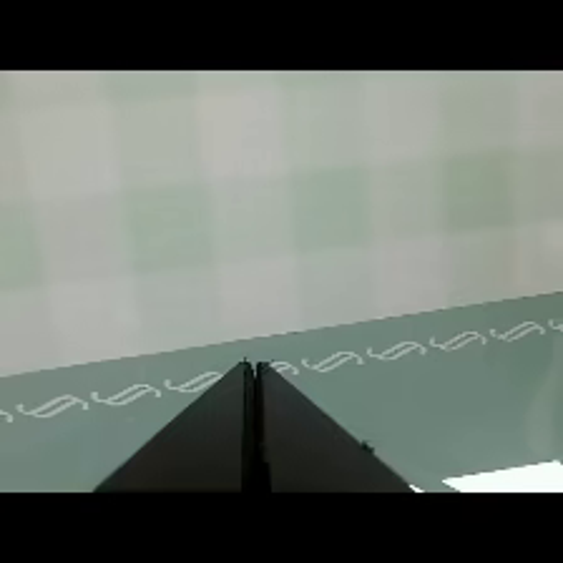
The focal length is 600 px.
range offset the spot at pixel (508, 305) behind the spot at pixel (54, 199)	55 mm
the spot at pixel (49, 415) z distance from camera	290 mm
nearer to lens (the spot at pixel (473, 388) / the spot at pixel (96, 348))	The spot at pixel (96, 348)
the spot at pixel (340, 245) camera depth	304 mm
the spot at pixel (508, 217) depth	320 mm
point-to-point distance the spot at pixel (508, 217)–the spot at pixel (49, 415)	255 mm
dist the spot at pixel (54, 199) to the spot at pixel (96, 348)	72 mm
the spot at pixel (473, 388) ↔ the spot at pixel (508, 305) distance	49 mm
